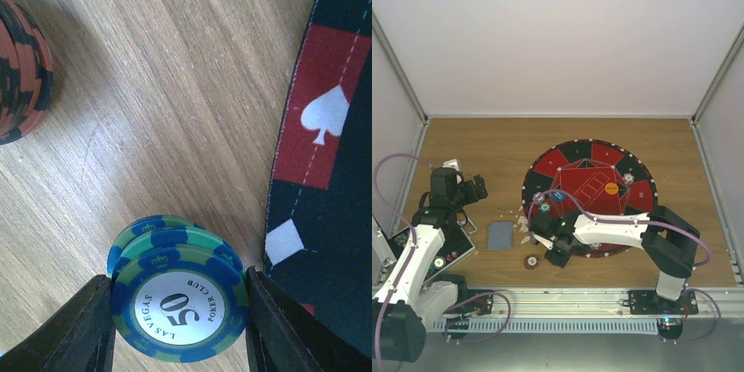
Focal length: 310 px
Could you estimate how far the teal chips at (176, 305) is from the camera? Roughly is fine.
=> about 9 cm
